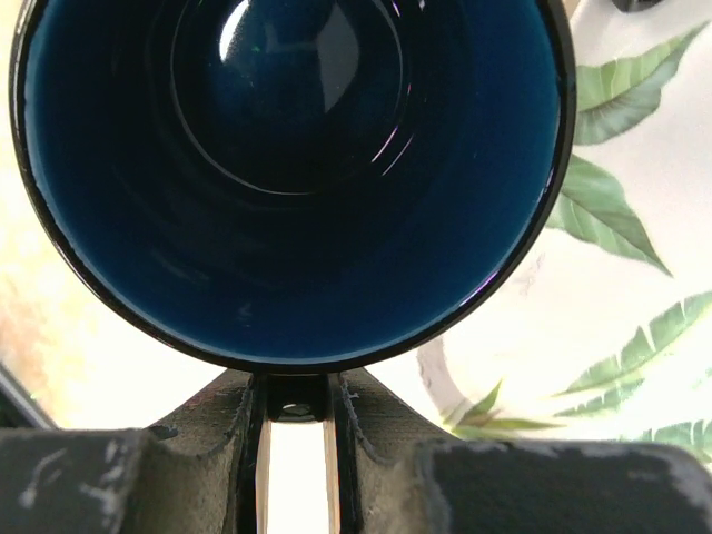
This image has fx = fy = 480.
Estimate the true distance between the surface at column 432, row 122 and the surface at column 612, row 220. Answer: ~4.2 inches
Less than 4.1 inches from the camera: is that where the surface at column 612, row 220 is? True or false? Answer: False
Estimate how far the surface at column 482, row 71 lies from the surface at column 670, row 129 in the physical scene. Answer: ~4.7 inches
Is distance camera to the surface at column 482, row 71 smaller than 10 inches? True or false? Answer: True
What's the range from the camera to the surface at column 162, row 275? Answer: ~4.1 inches
